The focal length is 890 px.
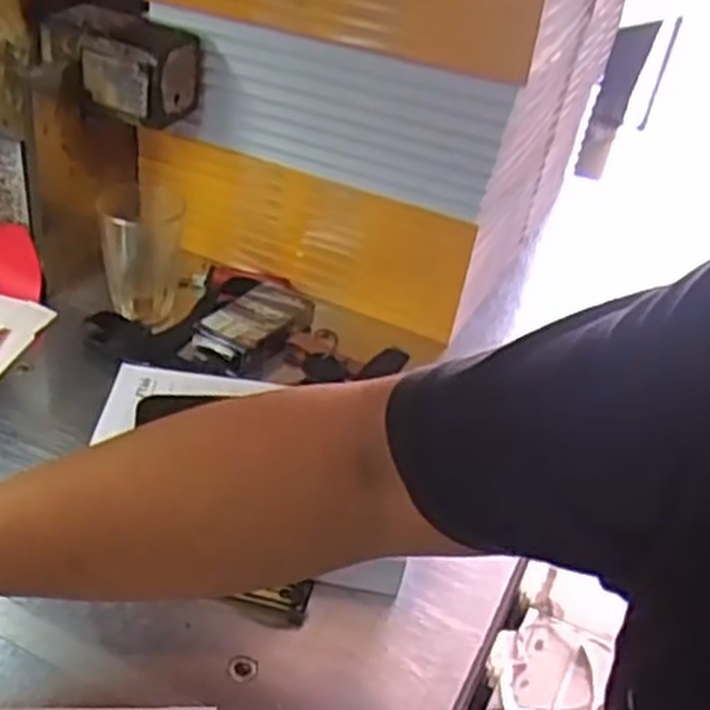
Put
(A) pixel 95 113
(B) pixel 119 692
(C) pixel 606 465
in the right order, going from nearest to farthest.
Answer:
(C) pixel 606 465 < (B) pixel 119 692 < (A) pixel 95 113

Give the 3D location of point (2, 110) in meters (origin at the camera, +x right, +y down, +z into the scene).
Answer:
(-0.284, -0.192, 0.701)

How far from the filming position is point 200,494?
38.3cm

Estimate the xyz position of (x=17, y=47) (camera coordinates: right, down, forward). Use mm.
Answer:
(-257, -228, 666)

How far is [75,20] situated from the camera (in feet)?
2.255

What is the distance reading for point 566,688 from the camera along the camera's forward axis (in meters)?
1.362

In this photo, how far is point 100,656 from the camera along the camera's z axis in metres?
0.454

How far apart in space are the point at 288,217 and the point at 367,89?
0.130m

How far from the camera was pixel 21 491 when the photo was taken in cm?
38.4

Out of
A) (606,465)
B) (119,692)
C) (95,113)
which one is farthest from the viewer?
(95,113)

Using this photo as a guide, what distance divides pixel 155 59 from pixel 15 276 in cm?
19.8

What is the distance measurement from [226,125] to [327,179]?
0.308ft

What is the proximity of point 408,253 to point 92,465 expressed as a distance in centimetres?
37.8

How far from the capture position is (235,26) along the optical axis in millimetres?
669

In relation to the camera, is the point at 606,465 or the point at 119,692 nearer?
the point at 606,465

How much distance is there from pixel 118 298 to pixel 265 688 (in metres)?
0.357

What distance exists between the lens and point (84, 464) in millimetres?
397

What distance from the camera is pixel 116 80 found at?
662 millimetres

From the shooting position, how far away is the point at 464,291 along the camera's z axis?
2.341 feet

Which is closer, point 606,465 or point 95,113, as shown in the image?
point 606,465

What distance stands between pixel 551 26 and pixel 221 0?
9.16 inches

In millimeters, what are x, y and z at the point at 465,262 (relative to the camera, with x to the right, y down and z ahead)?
(79, -67, 693)
